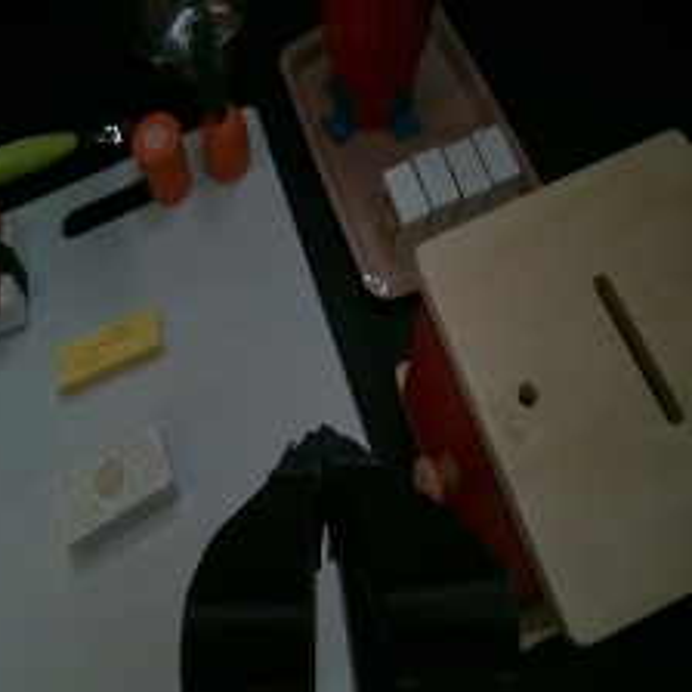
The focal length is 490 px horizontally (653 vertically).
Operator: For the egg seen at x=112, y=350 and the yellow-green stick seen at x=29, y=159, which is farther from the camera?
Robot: The yellow-green stick, I'd say.
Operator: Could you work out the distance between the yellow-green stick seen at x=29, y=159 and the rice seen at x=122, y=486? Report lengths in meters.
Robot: I get 0.243 m.
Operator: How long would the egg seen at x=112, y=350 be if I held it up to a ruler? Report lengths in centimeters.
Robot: It measures roughly 7.4 cm.
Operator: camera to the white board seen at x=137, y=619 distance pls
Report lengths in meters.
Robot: Depth: 0.287 m.
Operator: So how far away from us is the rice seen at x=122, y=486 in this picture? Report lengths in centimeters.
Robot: Looks like 29.2 cm.
